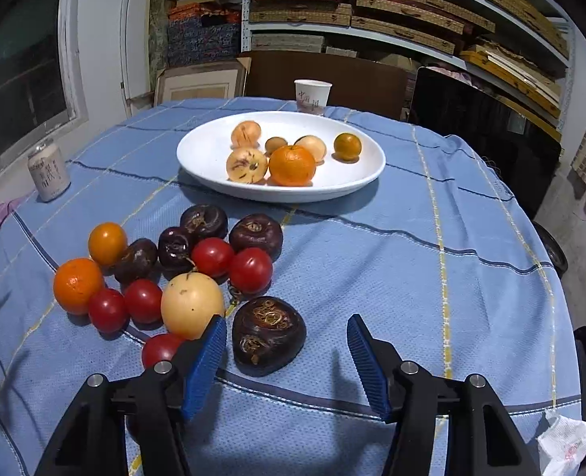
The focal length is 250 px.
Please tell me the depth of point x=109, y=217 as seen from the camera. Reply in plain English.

I'd estimate 8.6 inches.

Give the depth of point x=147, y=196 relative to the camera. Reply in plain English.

9.6 inches or so.

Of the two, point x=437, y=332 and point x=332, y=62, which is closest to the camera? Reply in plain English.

The closer one is point x=437, y=332.

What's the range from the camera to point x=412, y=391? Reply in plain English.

Around 2.3 inches.

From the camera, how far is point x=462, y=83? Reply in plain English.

Roughly 30.5 inches from the viewpoint.

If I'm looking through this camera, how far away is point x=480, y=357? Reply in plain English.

About 5.0 inches from the camera.

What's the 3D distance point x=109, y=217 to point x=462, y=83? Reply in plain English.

Roughly 52.8 inches.

